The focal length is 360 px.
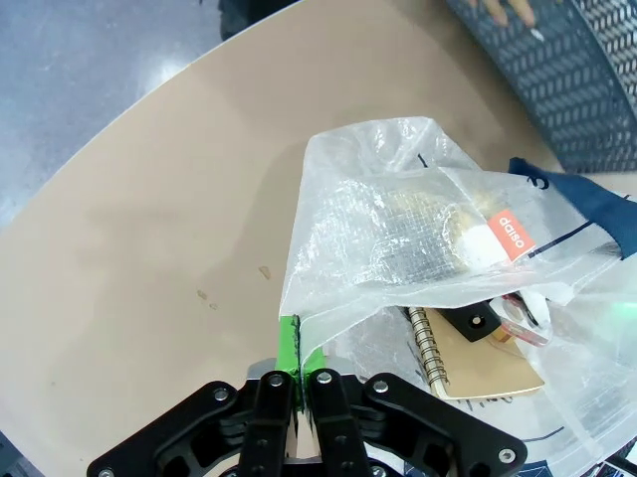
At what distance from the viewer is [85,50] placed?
963 mm

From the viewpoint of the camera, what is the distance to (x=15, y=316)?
0.854ft

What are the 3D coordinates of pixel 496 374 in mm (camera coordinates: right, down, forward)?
(150, 111, 267)

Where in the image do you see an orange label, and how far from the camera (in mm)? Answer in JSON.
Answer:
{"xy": [508, 238], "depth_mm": 202}

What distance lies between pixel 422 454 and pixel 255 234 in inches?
9.76

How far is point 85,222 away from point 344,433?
29.7 centimetres

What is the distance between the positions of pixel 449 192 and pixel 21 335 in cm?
40.2

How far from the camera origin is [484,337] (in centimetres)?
28.6

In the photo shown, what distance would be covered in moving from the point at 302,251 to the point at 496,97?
31.3 centimetres

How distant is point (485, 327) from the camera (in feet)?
0.917

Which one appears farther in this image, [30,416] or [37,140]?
[37,140]

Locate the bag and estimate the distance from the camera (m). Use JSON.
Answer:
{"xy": [388, 220], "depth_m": 0.214}

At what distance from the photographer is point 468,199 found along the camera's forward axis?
219 mm

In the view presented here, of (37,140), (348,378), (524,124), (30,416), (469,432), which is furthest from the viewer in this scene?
(37,140)

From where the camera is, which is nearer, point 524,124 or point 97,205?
point 97,205

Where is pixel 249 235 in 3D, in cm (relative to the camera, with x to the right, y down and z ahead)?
(-6.0, -0.7, 31.0)

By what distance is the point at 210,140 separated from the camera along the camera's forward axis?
0.296 meters

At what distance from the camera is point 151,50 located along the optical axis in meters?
1.020

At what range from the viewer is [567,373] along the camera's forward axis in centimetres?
28.4
